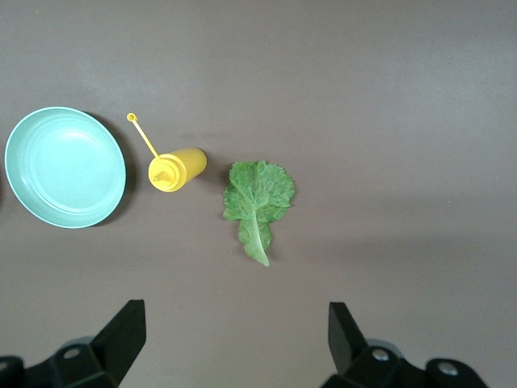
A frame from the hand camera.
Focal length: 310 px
Which way must you shift to be aligned with the green lettuce leaf near (259, 193): left or right?
Answer: Right.
The green lettuce leaf near (259, 193): how far in front of the fingers, along the direction the hand points in millimeters?
Answer: 350 millimeters.
how far sideways is the yellow plastic squeeze bottle near (173, 169) from the tool tip
Report lengths in millimeters.
Answer: 91 millimeters to the left.
